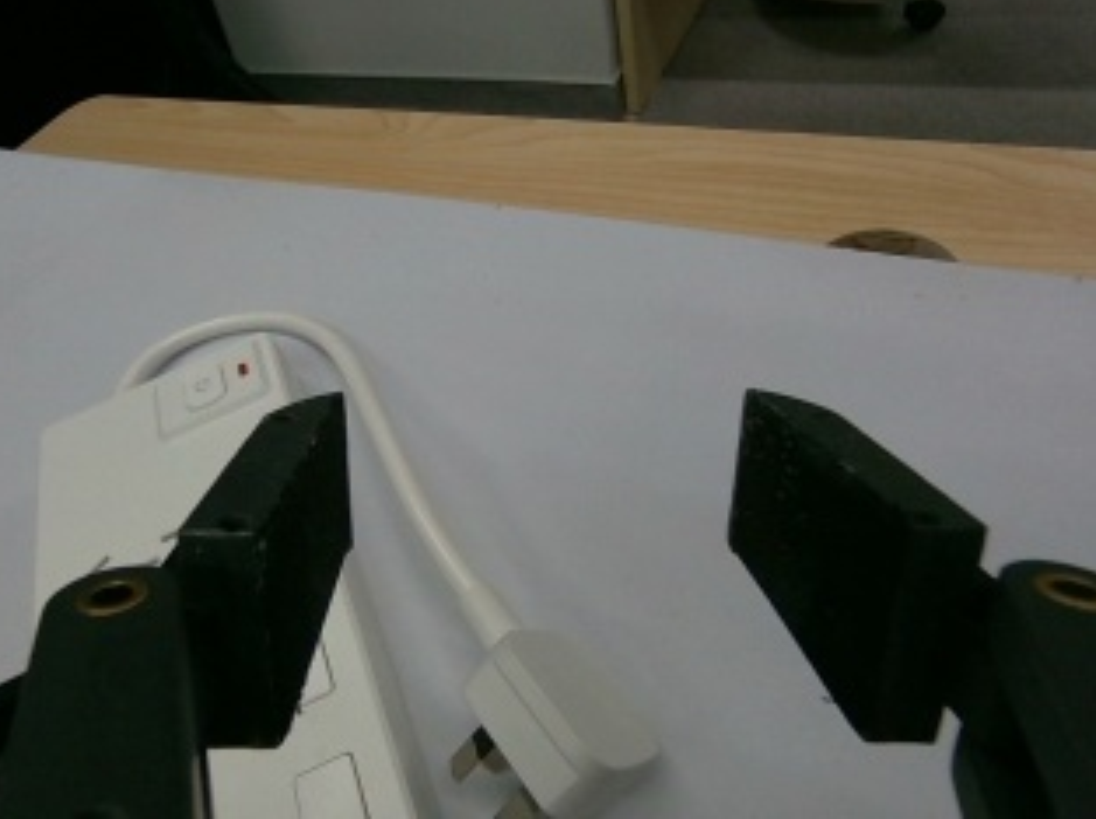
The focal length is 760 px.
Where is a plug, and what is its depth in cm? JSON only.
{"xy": [565, 733], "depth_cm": 14.6}
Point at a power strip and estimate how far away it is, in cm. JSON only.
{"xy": [138, 456], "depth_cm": 23.8}
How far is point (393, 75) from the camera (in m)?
1.578
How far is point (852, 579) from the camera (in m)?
0.077
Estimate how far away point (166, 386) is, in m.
0.254
